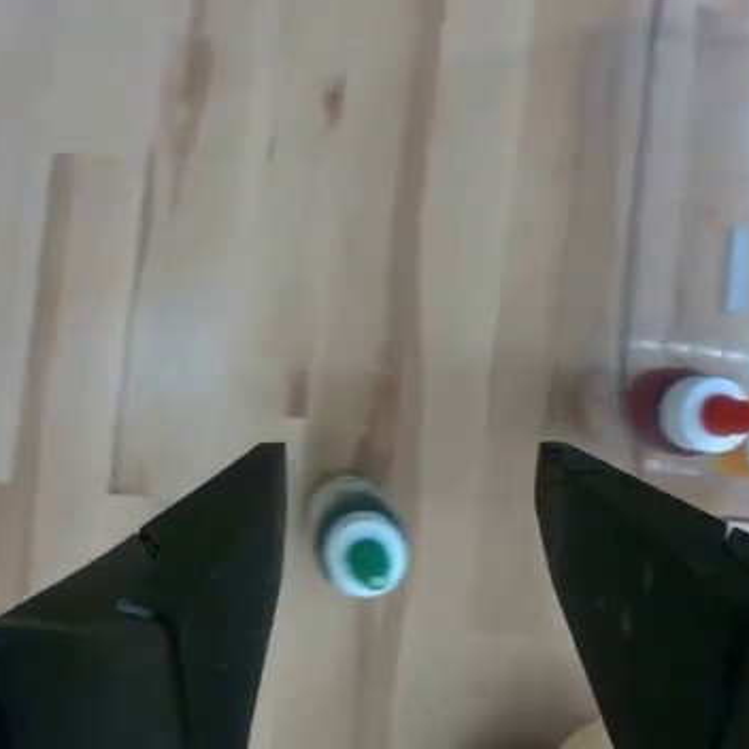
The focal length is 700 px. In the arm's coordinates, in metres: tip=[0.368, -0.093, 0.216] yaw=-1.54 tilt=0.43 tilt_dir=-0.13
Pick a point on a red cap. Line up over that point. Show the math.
Red cap: at (730, 418)
Spot straight below the gripper: (347, 432)
Offset right in the picture ~ 0.131 m
Offset up in the picture ~ 0.009 m
Picture right, in the arm's axes = (cos(yaw), sin(yaw)) = (cos(-1.54), sin(-1.54)) = (0.031, -1.000)
Picture up, in the arm's axes = (-sin(yaw), cos(yaw)) = (1.000, 0.031)
Move = offset right * picture right + offset up * picture up = 0.131 * (0.031, -1.000) + 0.009 * (1.000, 0.031) = (0.013, -0.131) m
New position = tip + move = (0.368, -0.093) + (0.013, -0.131) = (0.381, -0.224) m
Length of the move = sqrt(0.013**2 + (-0.131)**2) = 0.132 m
Lined up before the move (within 0.02 m)? 0.132 >= 0.02, so no
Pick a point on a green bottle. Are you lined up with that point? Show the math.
Green bottle: at (360, 537)
Spot straight below the gripper: (347, 432)
Offset right in the picture ~ 0.000 m
Offset up in the picture ~ -0.032 m
Picture right, in the arm's axes = (cos(yaw), sin(yaw)) = (cos(-1.54), sin(-1.54)) = (0.031, -1.000)
Picture up, in the arm's axes = (-sin(yaw), cos(yaw)) = (1.000, 0.031)
Move = offset right * picture right + offset up * picture up = 0.000 * (0.031, -1.000) + (-0.032) * (1.000, 0.031) = (-0.032, -0.001) m
New position = tip + move = (0.368, -0.093) + (-0.032, -0.001) = (0.336, -0.094) m
Length of the move = sqrt((-0.032)**2 + (-0.001)**2) = 0.032 m
Lined up (within 0.02 m)? 0.032 >= 0.02, so no
